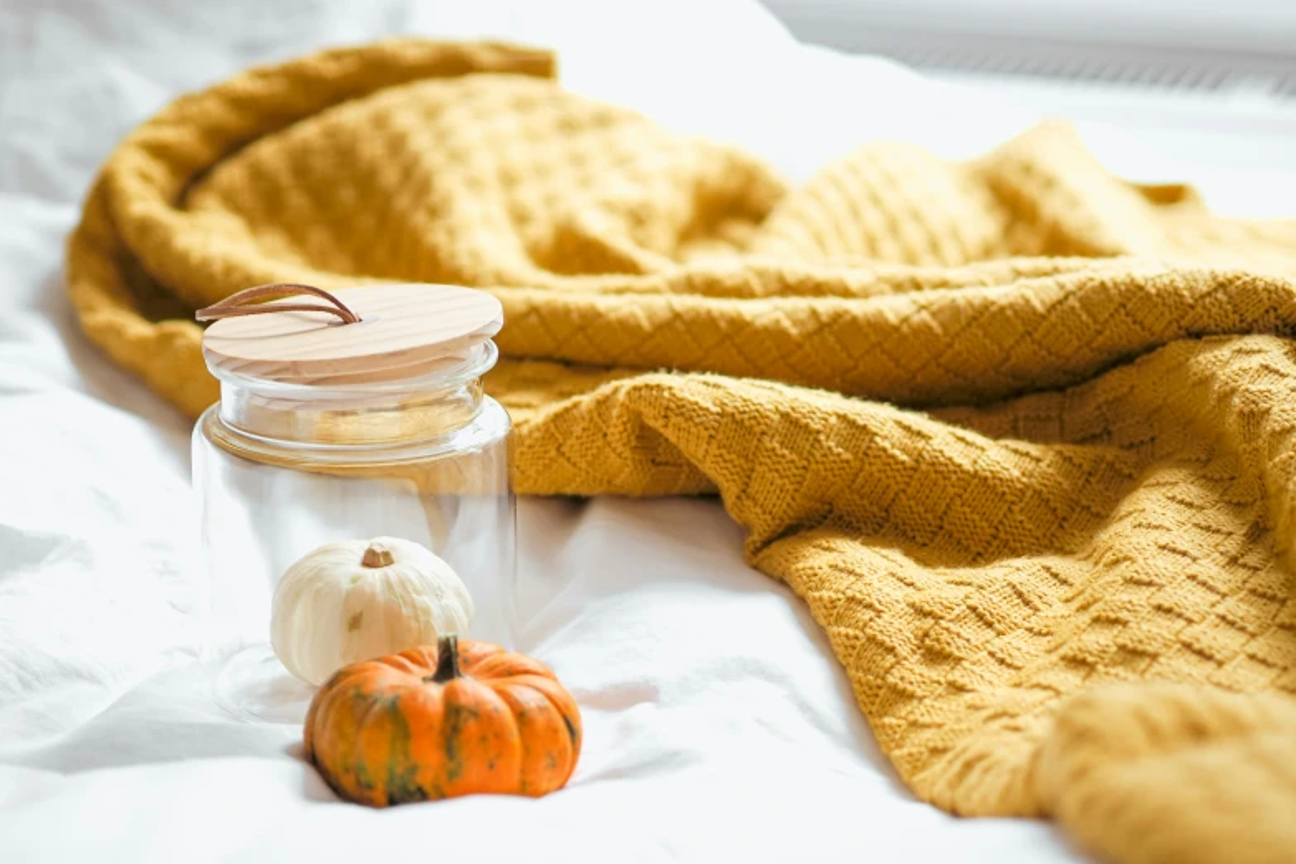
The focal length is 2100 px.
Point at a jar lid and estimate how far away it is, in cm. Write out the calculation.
Location: (358, 345)
Opposite edges: (202, 351), (500, 318)
Span in the image = √((500 − 202)² + (351 − 318)²) = 300 px
Actual span ≈ 9.8 cm
Depth = focal length × actual span / span in the image = 2100 × 9.8 / 300 = 68.6 cm
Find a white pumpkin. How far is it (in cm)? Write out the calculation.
Location: (363, 604)
Opposite edges: (270, 628), (462, 581)
Span in the image = √((462 − 270)² + (628 − 581)²) = 198 px
Actual span ≈ 6.5 cm
Depth = focal length × actual span / span in the image = 2100 × 6.5 / 198 = 68.9 cm
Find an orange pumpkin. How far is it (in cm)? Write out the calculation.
Location: (444, 725)
Opposite edges: (305, 732), (580, 722)
Span in the image = √((580 − 305)² + (732 − 722)²) = 275 px
Actual span ≈ 8.2 cm
Depth = focal length × actual span / span in the image = 2100 × 8.2 / 275 = 62.6 cm
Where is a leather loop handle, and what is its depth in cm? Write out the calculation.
Location: (264, 308)
Opposite edges: (194, 313), (358, 315)
Span in the image = √((358 − 194)² + (315 − 313)²) = 164 px
Actual span ≈ 5.6 cm
Depth = focal length × actual span / span in the image = 2100 × 5.6 / 164 = 71.7 cm
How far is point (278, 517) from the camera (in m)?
0.737
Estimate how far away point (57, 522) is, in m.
0.779
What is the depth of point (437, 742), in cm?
61.9
